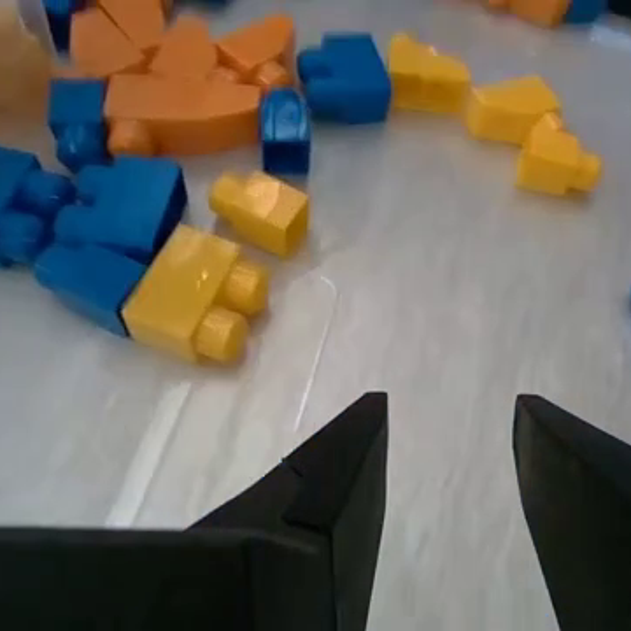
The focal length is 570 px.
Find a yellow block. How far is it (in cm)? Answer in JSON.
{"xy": [255, 200], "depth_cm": 33.3}
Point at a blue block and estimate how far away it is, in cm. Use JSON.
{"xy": [344, 76], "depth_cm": 40.0}
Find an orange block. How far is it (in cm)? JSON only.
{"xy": [184, 60], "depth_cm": 38.2}
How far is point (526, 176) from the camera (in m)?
0.409
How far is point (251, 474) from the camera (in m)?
0.289
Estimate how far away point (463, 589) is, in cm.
27.9
